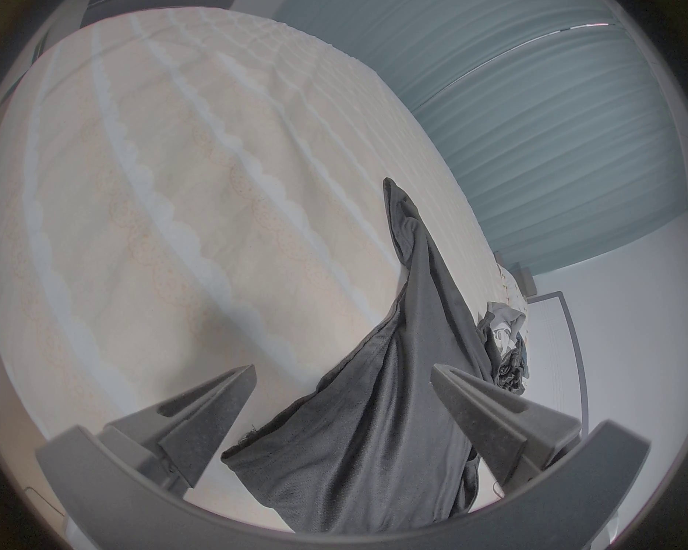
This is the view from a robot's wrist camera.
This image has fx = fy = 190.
the surface at x=488, y=174 depth estimate = 42.9 inches
viewer distance to the surface at x=358, y=380 = 5.3 inches
the surface at x=337, y=282 observed depth = 6.0 inches
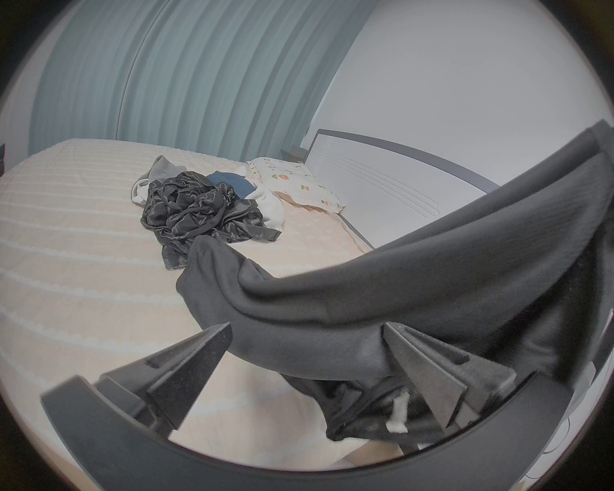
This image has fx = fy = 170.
the surface at x=392, y=132 depth estimate = 24.6 inches
viewer distance to the surface at x=290, y=111 = 50.5 inches
the surface at x=395, y=154 observed depth = 23.6 inches
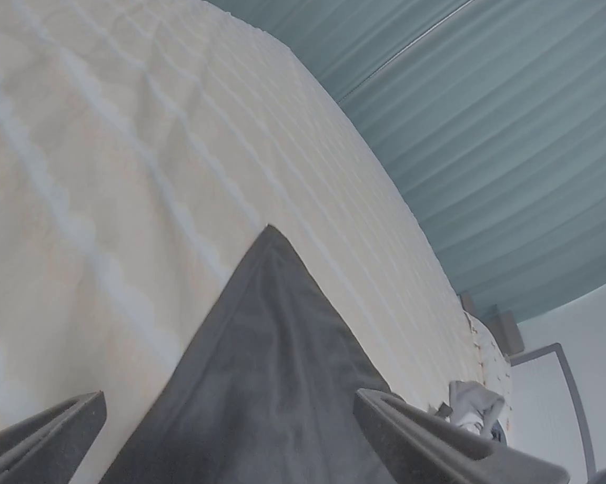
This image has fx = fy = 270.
the surface at x=199, y=193 depth estimate = 8.2 inches
viewer distance to the surface at x=372, y=380 = 10.8 inches
the surface at x=108, y=226 observed depth = 5.1 inches
